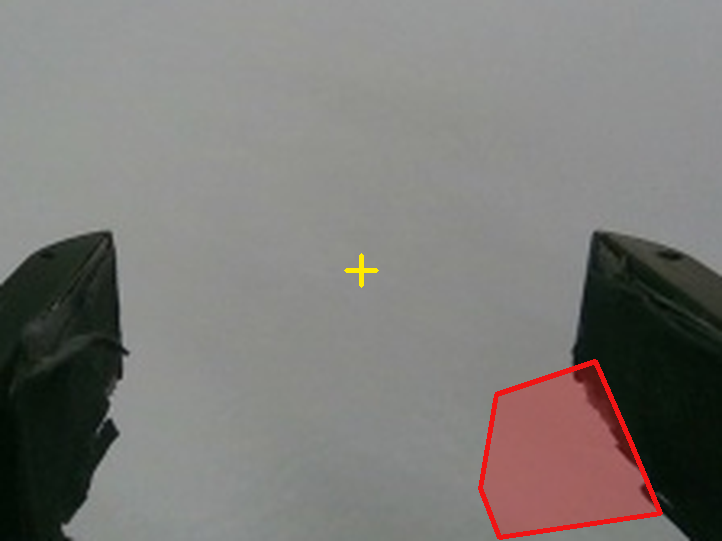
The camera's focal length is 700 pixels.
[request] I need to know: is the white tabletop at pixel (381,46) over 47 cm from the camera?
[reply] Nope
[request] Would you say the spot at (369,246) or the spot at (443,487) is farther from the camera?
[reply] spot at (369,246)
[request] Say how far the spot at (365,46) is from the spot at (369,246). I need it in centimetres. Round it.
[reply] 8
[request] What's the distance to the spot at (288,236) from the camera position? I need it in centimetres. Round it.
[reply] 21
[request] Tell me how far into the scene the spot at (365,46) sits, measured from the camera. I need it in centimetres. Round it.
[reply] 24
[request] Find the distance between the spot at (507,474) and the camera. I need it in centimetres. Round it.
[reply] 17
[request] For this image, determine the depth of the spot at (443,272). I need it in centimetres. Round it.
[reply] 20
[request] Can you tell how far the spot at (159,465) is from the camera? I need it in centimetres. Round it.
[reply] 18
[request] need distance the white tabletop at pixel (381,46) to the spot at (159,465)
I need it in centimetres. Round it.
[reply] 16
